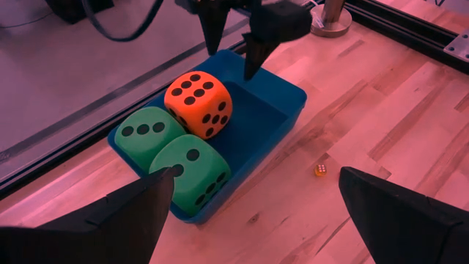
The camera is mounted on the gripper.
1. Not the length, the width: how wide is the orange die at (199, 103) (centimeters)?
approximately 10.5cm
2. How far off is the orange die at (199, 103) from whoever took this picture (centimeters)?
approximately 33.7cm
